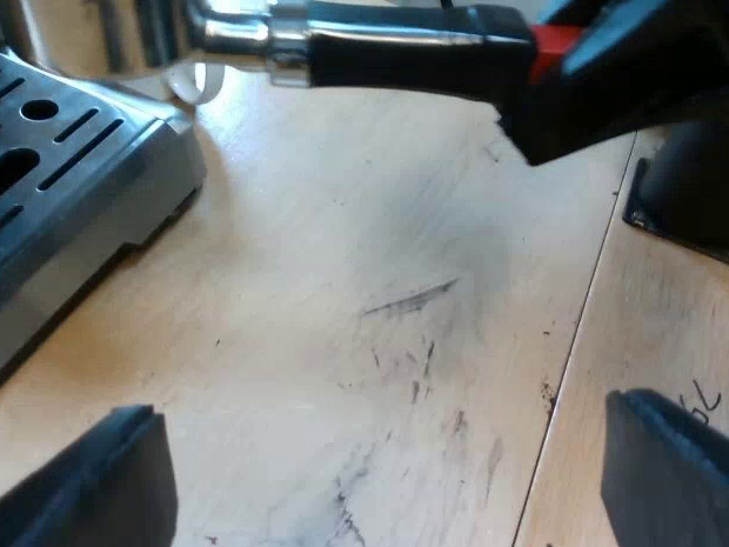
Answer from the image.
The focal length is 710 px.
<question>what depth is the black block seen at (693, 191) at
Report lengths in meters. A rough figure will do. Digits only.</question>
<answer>0.46</answer>
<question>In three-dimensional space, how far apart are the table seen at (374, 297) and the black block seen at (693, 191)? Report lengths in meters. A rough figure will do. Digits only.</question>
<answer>0.22</answer>
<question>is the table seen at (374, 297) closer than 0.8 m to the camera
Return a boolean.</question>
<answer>true</answer>
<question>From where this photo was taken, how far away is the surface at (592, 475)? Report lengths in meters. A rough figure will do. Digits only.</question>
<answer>0.36</answer>
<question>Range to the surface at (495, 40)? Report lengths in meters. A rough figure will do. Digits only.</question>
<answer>0.22</answer>
